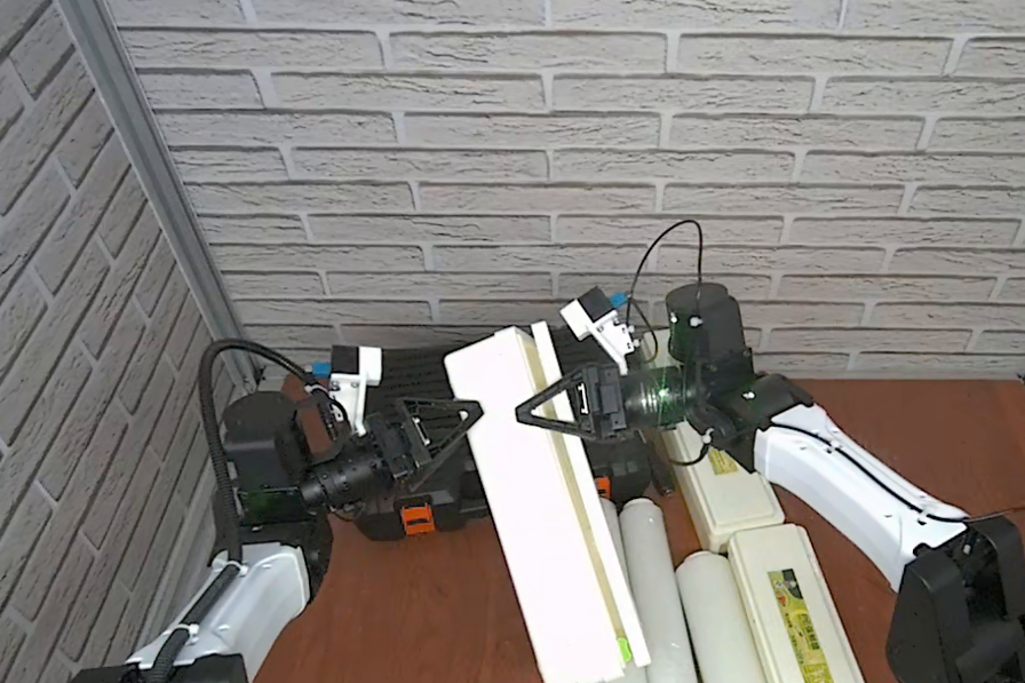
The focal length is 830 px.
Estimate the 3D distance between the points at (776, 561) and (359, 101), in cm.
70.8
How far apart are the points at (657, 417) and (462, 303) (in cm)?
50.4
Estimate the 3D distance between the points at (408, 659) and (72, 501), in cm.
38.9
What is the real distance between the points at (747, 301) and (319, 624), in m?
0.715
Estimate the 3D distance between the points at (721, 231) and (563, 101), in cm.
27.1
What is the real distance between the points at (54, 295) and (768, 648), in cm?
81.1
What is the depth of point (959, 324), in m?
1.207
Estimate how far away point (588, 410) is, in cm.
74.9
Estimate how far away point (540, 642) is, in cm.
76.9
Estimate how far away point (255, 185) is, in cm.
103.6
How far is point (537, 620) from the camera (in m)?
0.771
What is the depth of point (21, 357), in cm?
77.8
